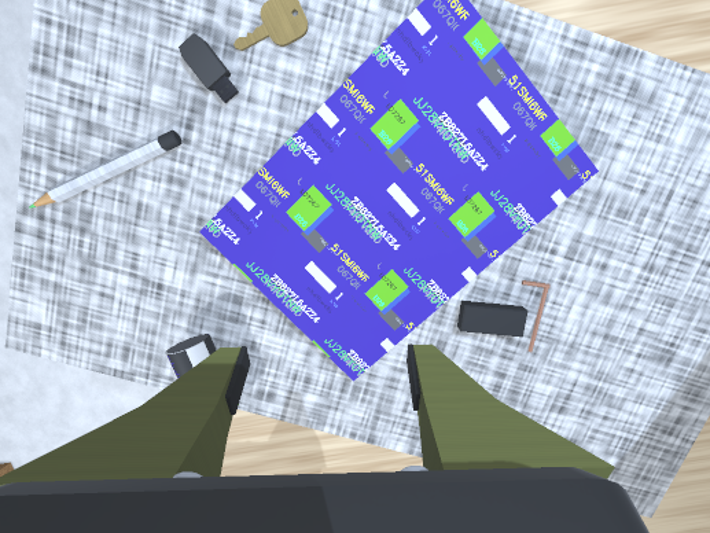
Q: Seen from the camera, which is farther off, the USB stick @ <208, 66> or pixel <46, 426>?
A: Pixel <46, 426>
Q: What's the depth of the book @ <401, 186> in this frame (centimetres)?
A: About 27.4 cm
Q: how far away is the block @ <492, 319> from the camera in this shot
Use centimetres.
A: About 28.9 cm
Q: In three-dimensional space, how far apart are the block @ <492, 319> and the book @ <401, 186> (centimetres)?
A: About 11.9 cm
